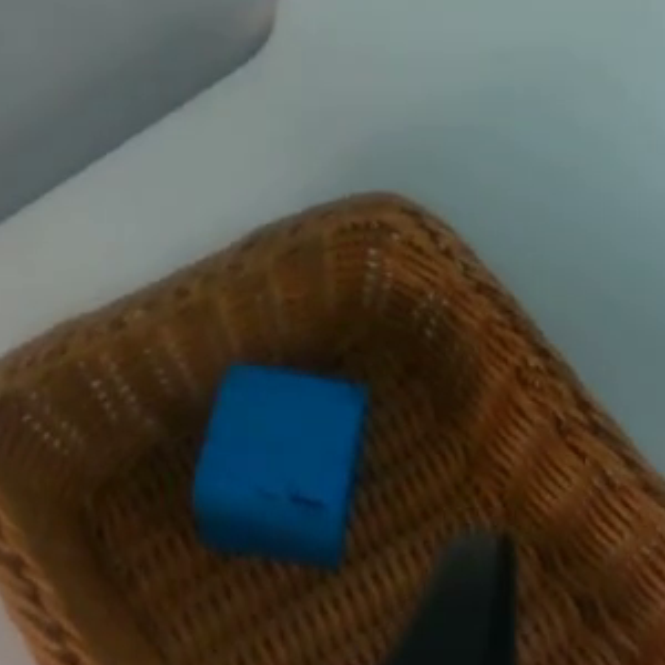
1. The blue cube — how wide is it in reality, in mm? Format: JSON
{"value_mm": 52}
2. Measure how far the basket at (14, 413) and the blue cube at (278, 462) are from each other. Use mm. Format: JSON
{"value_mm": 93}
